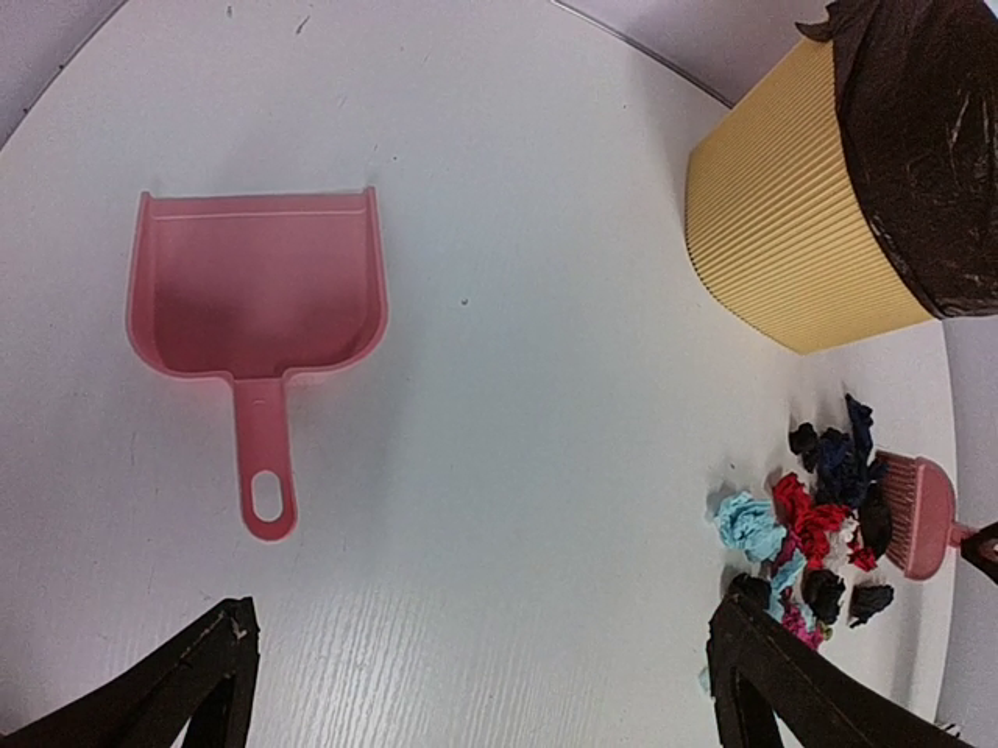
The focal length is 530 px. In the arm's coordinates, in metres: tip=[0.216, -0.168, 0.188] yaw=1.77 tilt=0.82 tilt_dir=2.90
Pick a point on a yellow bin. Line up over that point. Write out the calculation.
Yellow bin: at (785, 250)
Spot straight below the gripper: (334, 557)
Offset right in the picture ≈ 0.275 m
Offset up in the picture ≈ 0.195 m
Picture right, in the arm's axes = (cos(yaw), sin(yaw)) = (cos(1.77), sin(1.77)) = (-0.198, 0.980)
Picture up, in the arm's axes = (-sin(yaw), cos(yaw)) = (-0.980, -0.198)
Move = offset right × picture right + offset up × picture up = 0.275 × (-0.198, 0.980) + 0.195 × (-0.980, -0.198) = (-0.246, 0.231) m
Goal = tip + move = (0.216, -0.168) + (-0.246, 0.231) = (-0.030, 0.063) m
Distance to move = √((-0.246)² + 0.231²) = 0.337 m
Lined up before the move (within 0.02 m)? 0.337 ≥ 0.02, so no
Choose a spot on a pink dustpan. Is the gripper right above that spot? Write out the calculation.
Pink dustpan: at (258, 292)
Spot straight below the gripper: (334, 557)
Offset right in the picture ≈ -0.052 m
Offset up in the picture ≈ 0.140 m
Picture right, in the arm's axes = (cos(yaw), sin(yaw)) = (cos(1.77), sin(1.77)) = (-0.198, 0.980)
Picture up, in the arm's axes = (-sin(yaw), cos(yaw)) = (-0.980, -0.198)
Move = offset right × picture right + offset up × picture up = -0.052 × (-0.198, 0.980) + 0.140 × (-0.980, -0.198) = (-0.127, -0.079) m
Goal = tip + move = (0.216, -0.168) + (-0.127, -0.079) = (0.089, -0.247) m
Distance to move = √((-0.127)² + (-0.079)²) = 0.150 m
Lined up (within 0.02 m)? 0.150 ≥ 0.02, so no
